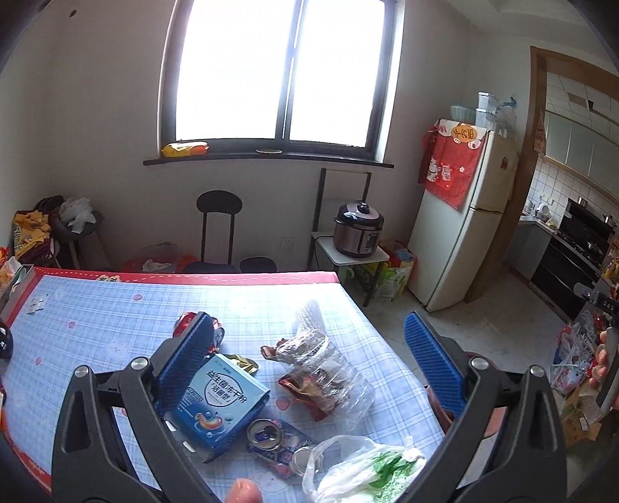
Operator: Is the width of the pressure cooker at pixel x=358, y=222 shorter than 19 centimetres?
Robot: no
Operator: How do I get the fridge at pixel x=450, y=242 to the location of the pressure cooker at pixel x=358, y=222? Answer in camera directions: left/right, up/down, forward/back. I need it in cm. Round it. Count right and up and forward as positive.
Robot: -68, 9, -15
